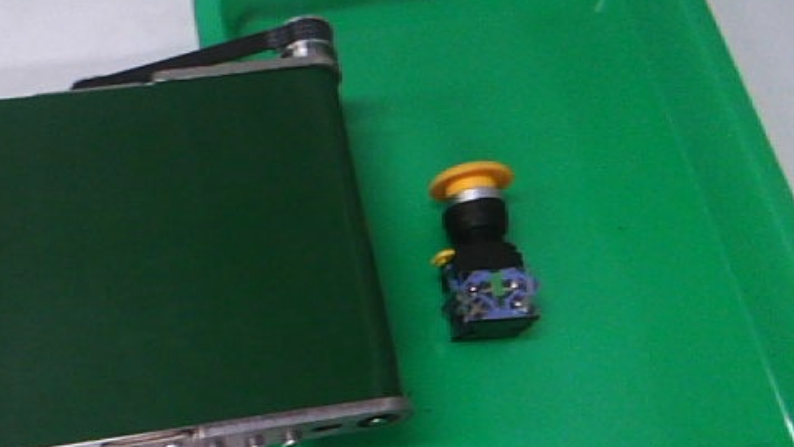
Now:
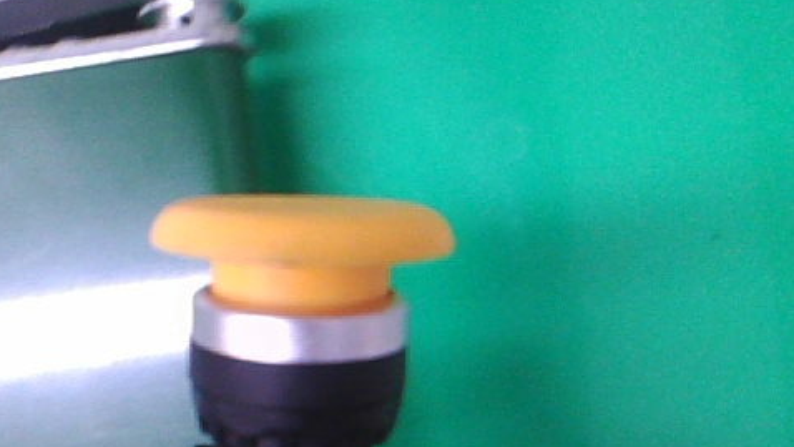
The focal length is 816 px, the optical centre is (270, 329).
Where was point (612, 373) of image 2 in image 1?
[576, 311]
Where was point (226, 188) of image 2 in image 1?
[330, 135]
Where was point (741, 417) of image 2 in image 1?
[670, 339]
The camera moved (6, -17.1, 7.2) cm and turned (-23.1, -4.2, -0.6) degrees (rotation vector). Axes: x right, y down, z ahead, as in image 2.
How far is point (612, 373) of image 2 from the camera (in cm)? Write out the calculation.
In image 1: (576, 311)
Lens distortion: small
Without the rotation = (576, 311) rotated by (23.1, 4.2, 0.6) degrees = (683, -43)
Parallax in y = -43 - 373 = -416 px
Pixels from centre = -43 - 329 = -372 px
Depth = (focal length · move down - pixels from centre · move ahead) / parallax = (816 · (-17.1) - (-372) · 7.2) / (-416) = (-13953.6 - (-2678.4)) / (-416) = -11275.2 / (-416) = 27.1 cm
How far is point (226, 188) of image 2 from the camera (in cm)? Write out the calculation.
In image 1: (330, 135)
Lens distortion: small
Without the rotation = (330, 135) rotated by (23.1, 4.2, 0.6) degrees = (415, -277)
Parallax in y = -277 - 188 = -465 px
Pixels from centre = -277 - 329 = -606 px
Depth = (focal length · move down - pixels from centre · move ahead) / parallax = (816 · (-17.1) - (-606) · 7.2) / (-465) = (-13953.6 - (-4363.2)) / (-465) = -9590.4 / (-465) = 20.6 cm
